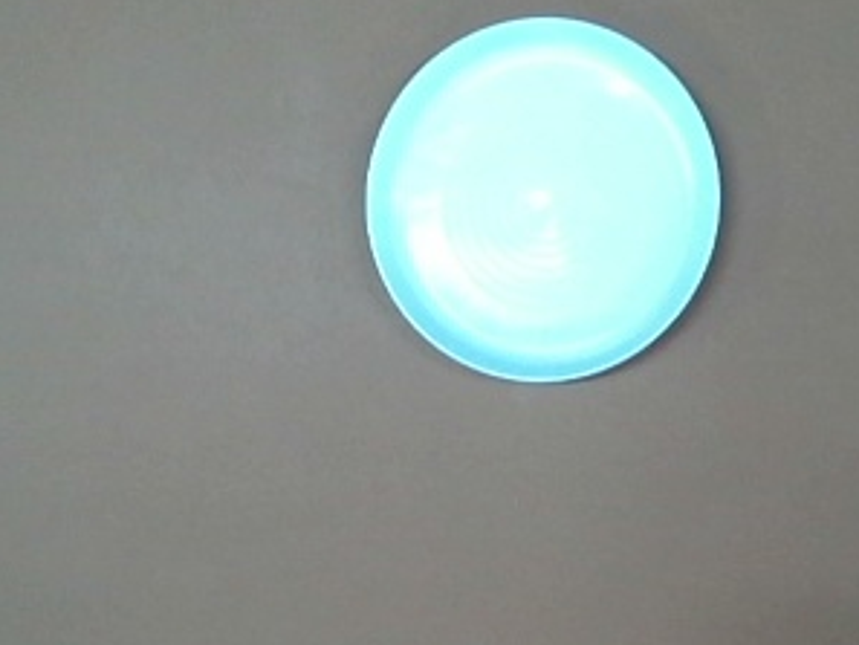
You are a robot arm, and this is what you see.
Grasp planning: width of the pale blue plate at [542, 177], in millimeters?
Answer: Around 184 mm, I'd say.
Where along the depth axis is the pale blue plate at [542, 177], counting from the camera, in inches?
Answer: The pale blue plate at [542, 177] sits about 23 in away.
